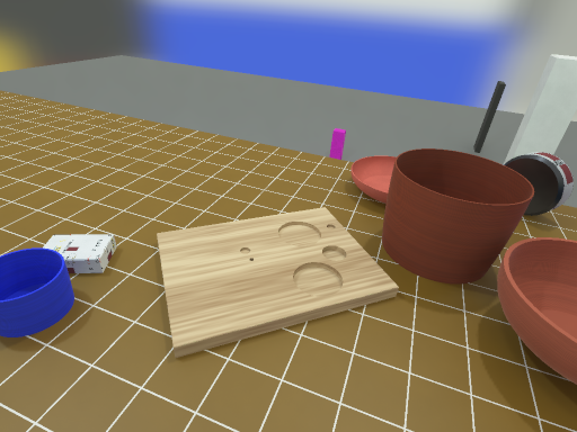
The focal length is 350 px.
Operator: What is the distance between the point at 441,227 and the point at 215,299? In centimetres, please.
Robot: 22
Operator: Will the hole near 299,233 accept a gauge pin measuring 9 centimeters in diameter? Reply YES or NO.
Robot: NO
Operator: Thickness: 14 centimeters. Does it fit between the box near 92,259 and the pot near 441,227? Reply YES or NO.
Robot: YES
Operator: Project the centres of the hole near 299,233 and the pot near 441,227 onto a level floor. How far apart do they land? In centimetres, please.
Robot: 16
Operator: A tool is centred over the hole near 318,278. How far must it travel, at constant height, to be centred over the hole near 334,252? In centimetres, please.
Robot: 5
